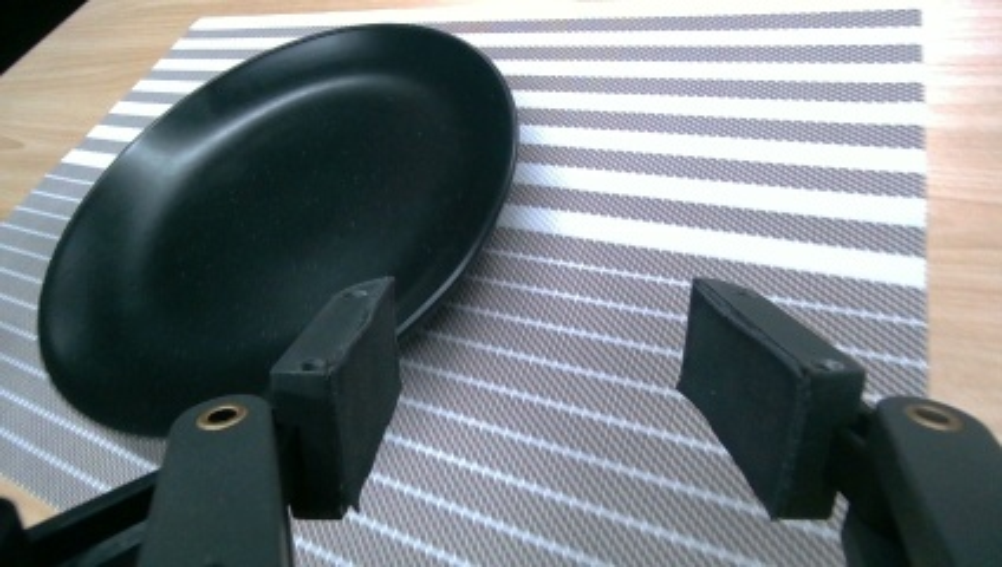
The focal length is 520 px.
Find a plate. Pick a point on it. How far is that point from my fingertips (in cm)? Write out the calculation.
Where the fingertips would meet: at (540, 313), depth ≈ 11.2 cm
Plate: at (272, 223), depth ≈ 23.1 cm
Ahead = object depth - fingertip depth = 23.1 - 11.2 = 11.9 cm
Right of the fingertips ≈ -11.1 cm
Down from the fingertips ≈ -3.3 cm
Straight-line distance = sqrt(ahead^2 + right^2 + down^2) = sqrt(11.9^2 + (-11.1)^2 + (-3.3)^2) = 16.6 cm
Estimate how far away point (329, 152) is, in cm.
24.5
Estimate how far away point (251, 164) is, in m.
0.257
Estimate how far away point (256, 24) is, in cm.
36.2
